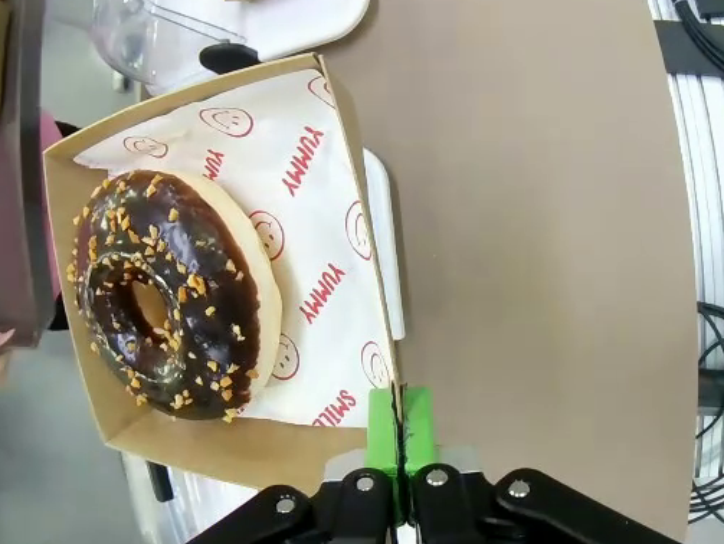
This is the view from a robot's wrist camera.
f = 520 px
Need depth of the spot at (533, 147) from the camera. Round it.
Roughly 41 cm.
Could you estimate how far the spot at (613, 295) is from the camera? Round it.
39 cm or so.
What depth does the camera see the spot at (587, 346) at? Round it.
That's 41 cm.
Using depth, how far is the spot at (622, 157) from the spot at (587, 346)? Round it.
Estimated: 16 cm.
